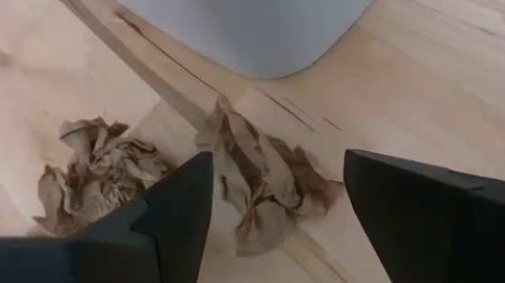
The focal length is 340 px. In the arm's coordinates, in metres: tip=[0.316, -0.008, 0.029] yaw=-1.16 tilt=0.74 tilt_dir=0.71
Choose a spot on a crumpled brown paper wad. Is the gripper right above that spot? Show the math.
Crumpled brown paper wad: at (260, 175)
Going straight down, the gripper lands at: (292, 175)
Gap right in the picture ~ -0.013 m
Gap up in the picture ~ 0.000 m
Picture right, in the arm's axes = (cos(yaw), sin(yaw)) = (cos(-1.16), sin(-1.16)) = (0.399, -0.917)
Picture up, in the arm's axes = (-sin(yaw), cos(yaw)) = (0.917, 0.399)
Move = gap right * picture right + gap up * picture up = -0.013 * (0.399, -0.917) + 0.000 * (0.917, 0.399) = (-0.005, 0.012) m
Goal = tip + move = (0.316, -0.008) + (-0.005, 0.012) = (0.311, 0.004) m
Length of the move = sqrt((-0.005)**2 + 0.012**2) = 0.013 m
Lined up (within 0.02 m)? 0.013 < 0.02, so yes
